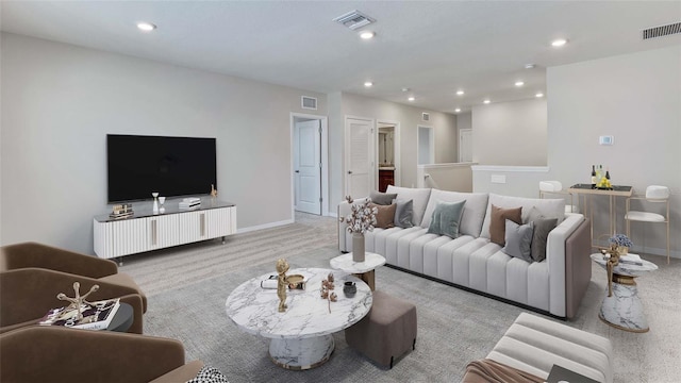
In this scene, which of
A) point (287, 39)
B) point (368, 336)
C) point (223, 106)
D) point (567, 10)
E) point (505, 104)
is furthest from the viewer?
point (505, 104)

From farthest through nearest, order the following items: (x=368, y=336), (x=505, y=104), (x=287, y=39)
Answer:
1. (x=505, y=104)
2. (x=287, y=39)
3. (x=368, y=336)

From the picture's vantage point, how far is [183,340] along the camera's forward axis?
230 cm

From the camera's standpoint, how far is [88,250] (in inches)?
160

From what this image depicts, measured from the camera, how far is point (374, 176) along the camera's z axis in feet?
24.5

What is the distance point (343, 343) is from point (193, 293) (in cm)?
170

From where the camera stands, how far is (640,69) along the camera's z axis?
4188 millimetres

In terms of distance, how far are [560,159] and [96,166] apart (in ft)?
21.4

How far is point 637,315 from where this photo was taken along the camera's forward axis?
2344 millimetres

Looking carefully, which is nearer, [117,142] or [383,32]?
[383,32]

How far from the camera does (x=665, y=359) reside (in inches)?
79.3

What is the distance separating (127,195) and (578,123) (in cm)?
646

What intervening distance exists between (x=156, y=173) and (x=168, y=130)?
0.66 m

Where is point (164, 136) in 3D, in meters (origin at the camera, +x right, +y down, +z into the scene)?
(-2.53, -0.79, 4.59)

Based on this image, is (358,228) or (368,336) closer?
(368,336)

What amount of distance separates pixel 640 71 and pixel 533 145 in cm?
340

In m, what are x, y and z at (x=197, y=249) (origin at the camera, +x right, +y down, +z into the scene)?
(-2.07, 0.84, 4.62)

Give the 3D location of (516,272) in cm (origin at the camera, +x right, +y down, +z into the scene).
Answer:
(150, 69, 272)

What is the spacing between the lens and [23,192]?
3600mm

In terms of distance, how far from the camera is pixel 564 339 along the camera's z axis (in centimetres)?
161

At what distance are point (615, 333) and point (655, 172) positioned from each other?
10.1 feet

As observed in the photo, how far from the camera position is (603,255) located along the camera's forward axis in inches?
101

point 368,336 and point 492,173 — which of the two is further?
point 492,173
